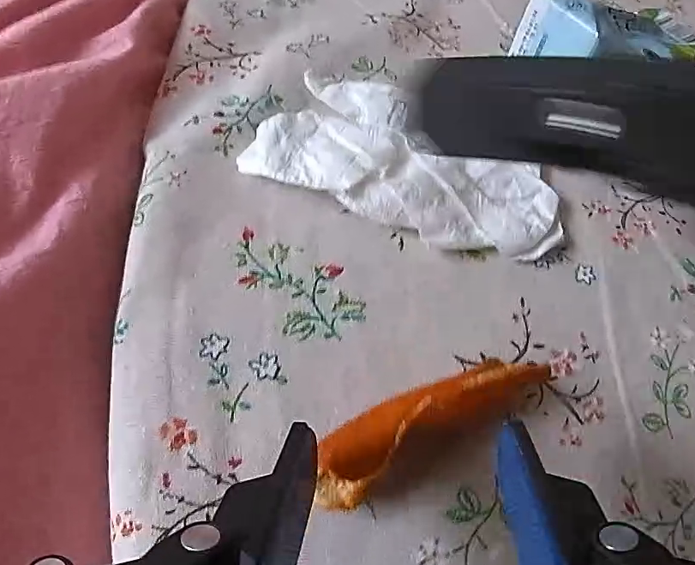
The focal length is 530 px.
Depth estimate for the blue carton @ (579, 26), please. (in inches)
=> 7.3
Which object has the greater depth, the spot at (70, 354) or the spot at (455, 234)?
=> spot at (455, 234)
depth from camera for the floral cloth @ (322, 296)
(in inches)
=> 7.1
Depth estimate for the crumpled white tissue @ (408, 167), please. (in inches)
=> 8.1
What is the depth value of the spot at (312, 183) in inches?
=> 7.5
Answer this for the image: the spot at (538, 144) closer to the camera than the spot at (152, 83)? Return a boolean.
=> True
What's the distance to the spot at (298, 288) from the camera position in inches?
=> 7.1
